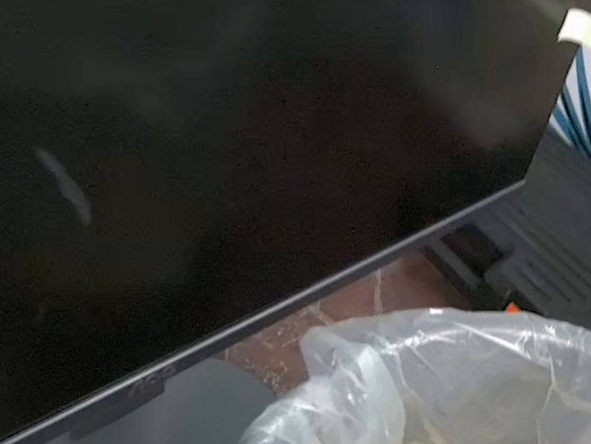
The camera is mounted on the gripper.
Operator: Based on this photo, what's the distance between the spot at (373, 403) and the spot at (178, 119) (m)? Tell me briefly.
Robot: Around 0.129 meters, point to point.
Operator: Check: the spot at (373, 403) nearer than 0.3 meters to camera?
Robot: Yes
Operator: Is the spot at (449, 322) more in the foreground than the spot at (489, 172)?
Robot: Yes
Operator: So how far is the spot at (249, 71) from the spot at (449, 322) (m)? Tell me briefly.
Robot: Best guess: 0.129 meters.
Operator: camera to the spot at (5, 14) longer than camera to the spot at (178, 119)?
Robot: No
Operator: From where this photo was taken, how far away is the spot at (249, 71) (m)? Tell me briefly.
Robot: The spot at (249, 71) sits about 0.246 meters away.
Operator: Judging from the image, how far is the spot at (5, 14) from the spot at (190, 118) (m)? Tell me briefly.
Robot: About 0.070 meters.
